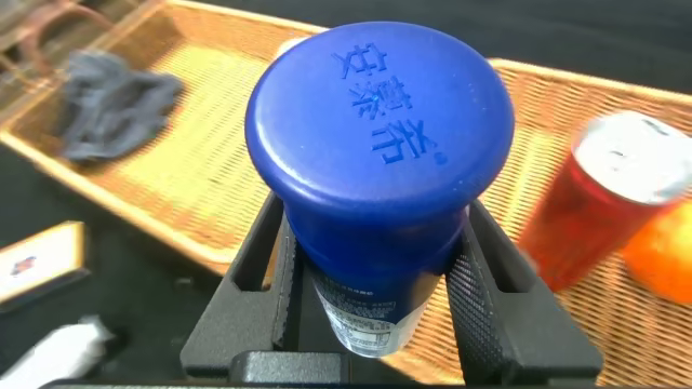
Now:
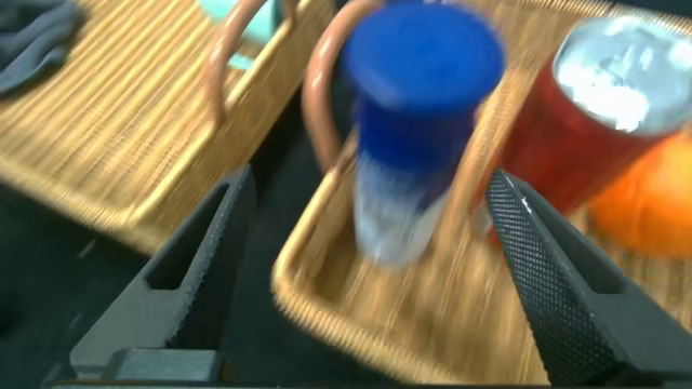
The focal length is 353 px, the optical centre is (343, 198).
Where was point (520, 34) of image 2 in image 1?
[554, 103]
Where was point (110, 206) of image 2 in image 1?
[208, 247]
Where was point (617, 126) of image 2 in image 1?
[630, 198]
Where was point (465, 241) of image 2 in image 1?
hidden
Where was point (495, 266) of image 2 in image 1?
hidden
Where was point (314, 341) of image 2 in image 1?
[378, 368]
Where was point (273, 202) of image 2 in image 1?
hidden
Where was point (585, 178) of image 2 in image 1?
[609, 236]
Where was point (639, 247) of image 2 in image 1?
[674, 295]
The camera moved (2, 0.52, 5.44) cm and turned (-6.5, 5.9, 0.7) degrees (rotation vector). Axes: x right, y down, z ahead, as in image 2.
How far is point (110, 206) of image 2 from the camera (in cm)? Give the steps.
In image 1: (208, 247)
Lens distortion: small
Corrected for the turn = (208, 247) rotated by (6.5, -5.9, -0.7) degrees = (166, 210)
Shift in x = 166 - 110 = 56 px
Pixels from centre = 166 - 343 = -177 px
Depth = (focal length × move right - pixels from centre × move ahead) / shift = (353 × 2 - (-177) × 5.44) / 56 = (706 - (-962.88)) / 56 = 1668.88 / 56 = 29.8 cm
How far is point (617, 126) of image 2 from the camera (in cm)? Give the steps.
In image 1: (630, 198)
Lens distortion: small
Corrected for the turn = (630, 198) rotated by (6.5, -5.9, -0.7) degrees = (575, 156)
Shift in x = 575 - 617 = -42 px
Pixels from centre = 575 - 343 = 232 px
Depth = (focal length × move right - pixels from centre × move ahead) / shift = (353 × 2 - 232 × 5.44) / (-42) = (706 - 1262.08) / (-42) = -556.08 / (-42) = 13.2 cm
